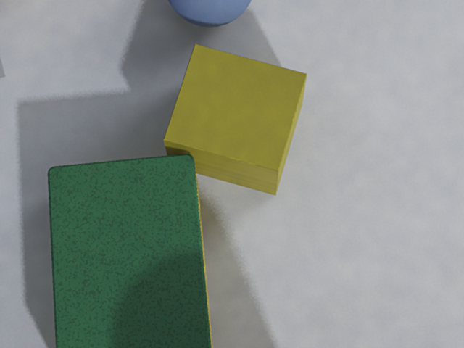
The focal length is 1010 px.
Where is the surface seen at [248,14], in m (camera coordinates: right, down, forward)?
(0.008, -0.077, 0.488)

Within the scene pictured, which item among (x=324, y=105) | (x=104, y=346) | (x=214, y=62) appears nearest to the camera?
(x=104, y=346)

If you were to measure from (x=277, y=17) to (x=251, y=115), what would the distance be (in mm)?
77

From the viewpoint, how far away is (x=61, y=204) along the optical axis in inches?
16.75

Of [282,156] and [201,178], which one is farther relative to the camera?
[201,178]

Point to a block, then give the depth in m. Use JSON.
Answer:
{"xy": [235, 117], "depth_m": 0.431}

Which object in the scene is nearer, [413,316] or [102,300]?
[102,300]

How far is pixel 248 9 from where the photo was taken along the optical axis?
489 millimetres

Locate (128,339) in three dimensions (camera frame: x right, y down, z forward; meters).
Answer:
(-0.042, 0.067, 0.409)

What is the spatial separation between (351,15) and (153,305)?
175 millimetres

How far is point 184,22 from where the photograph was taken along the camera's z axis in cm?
48.7

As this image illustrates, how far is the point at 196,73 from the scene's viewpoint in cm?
43.7

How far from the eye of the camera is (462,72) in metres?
0.478

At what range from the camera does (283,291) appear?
0.451 meters

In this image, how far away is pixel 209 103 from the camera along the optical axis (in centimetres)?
43.3

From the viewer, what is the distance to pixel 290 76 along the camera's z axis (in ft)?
1.431

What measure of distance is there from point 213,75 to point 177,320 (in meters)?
0.106

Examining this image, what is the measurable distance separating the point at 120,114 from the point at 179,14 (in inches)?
2.14
